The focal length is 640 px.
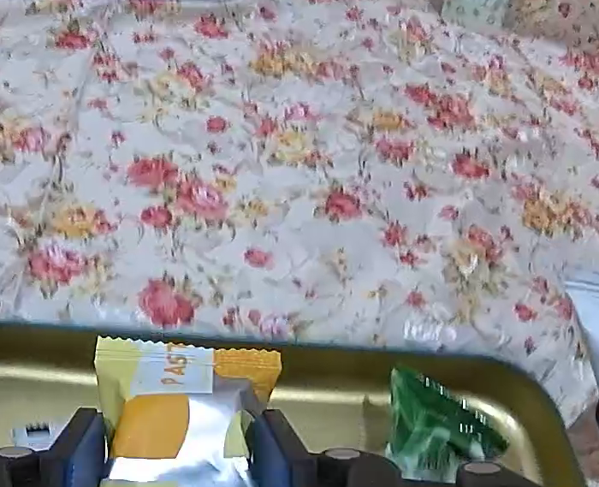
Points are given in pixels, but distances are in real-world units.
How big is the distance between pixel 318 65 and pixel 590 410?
309mm

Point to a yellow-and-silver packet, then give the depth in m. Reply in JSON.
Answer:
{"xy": [179, 471], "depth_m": 0.134}

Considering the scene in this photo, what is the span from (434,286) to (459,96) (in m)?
0.219

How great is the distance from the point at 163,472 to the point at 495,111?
0.438m

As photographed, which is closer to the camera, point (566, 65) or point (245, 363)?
point (245, 363)

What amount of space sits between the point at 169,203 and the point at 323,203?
90 millimetres

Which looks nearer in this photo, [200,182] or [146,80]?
[200,182]

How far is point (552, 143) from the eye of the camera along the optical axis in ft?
1.545

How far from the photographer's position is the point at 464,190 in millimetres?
412

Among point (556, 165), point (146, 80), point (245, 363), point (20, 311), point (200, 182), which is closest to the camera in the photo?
point (245, 363)

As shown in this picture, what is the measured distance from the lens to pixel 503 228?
1.322 ft

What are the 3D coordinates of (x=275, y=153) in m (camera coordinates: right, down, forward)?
(-0.014, -0.055, 0.389)

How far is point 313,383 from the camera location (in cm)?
30.8

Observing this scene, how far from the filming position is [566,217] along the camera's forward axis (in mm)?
430

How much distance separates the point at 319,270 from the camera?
0.334 meters

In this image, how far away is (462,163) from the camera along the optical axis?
432 millimetres

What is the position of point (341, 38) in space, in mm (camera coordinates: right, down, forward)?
(38, -167, 506)

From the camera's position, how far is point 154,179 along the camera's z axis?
1.145ft
